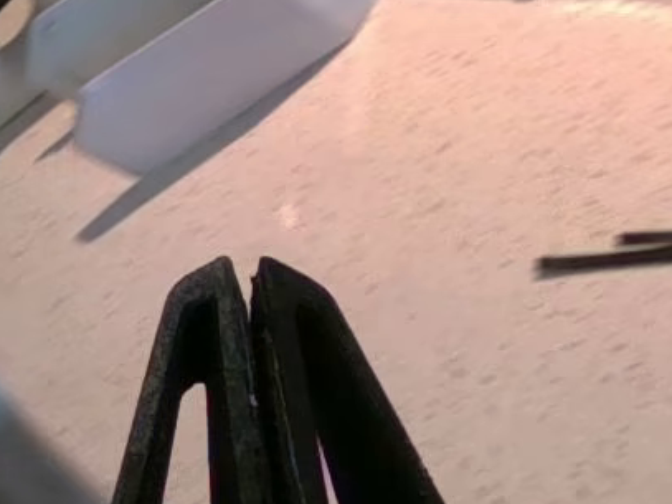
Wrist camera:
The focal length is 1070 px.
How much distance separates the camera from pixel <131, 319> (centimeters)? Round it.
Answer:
46 centimeters.
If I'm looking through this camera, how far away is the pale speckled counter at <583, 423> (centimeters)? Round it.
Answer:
36 centimeters.
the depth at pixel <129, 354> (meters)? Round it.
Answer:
0.44 meters.
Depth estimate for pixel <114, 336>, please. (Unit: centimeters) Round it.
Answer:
45 centimeters.
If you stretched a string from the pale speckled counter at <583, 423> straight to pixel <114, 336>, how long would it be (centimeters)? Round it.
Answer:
20 centimeters.
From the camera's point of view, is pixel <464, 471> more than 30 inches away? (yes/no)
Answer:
No.
